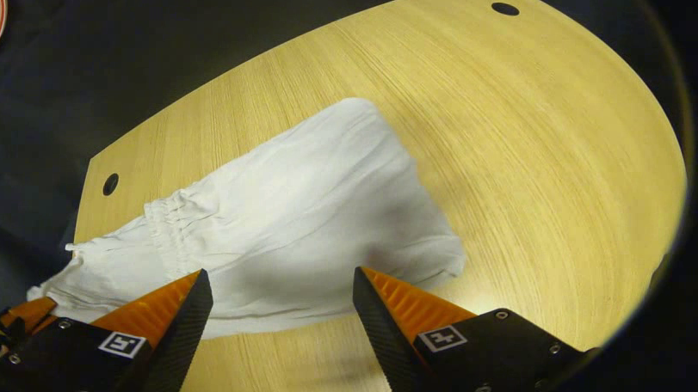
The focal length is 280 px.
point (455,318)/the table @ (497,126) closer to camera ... Point (455,318)
